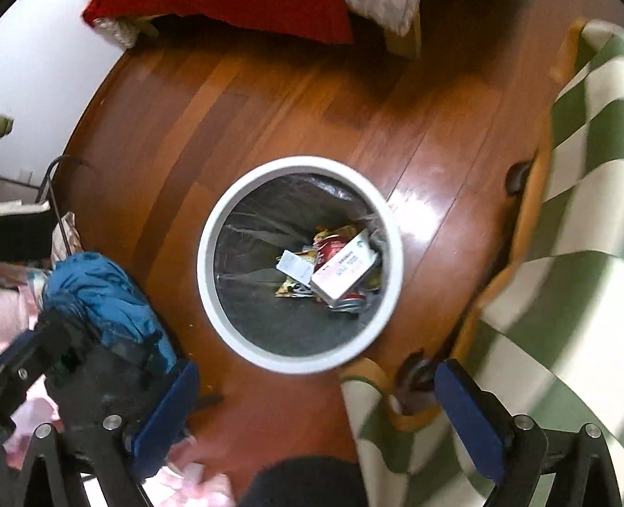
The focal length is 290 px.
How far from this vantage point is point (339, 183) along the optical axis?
31.8 cm

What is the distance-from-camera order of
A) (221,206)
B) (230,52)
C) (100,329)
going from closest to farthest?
(221,206), (100,329), (230,52)

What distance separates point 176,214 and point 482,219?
0.745 meters

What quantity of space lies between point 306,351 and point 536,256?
0.268m

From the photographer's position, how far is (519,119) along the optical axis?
1.579 feet

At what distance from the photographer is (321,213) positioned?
43.0 centimetres

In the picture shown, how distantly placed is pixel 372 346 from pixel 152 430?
0.506m

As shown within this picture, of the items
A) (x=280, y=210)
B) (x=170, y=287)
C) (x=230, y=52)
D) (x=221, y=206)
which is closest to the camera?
(x=221, y=206)

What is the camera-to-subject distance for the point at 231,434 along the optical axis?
58.9 centimetres

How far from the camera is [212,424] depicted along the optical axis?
608 millimetres

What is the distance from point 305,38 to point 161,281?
0.823m

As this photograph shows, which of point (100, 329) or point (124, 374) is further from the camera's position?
point (100, 329)

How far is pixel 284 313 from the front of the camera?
449 mm

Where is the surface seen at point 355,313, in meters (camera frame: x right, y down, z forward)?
(0.060, 0.083, 0.388)

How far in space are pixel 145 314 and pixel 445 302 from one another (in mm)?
662

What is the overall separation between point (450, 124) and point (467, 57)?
25.5 cm

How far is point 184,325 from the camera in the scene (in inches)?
26.31

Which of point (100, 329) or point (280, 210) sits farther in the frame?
point (100, 329)

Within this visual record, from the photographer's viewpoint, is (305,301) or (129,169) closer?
(305,301)

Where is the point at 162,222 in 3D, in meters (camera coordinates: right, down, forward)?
(-0.426, -0.096, 0.740)

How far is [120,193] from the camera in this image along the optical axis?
0.841 meters

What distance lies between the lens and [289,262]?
449 mm

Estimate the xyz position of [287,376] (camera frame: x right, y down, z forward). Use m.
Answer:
(-0.052, 0.258, 0.567)
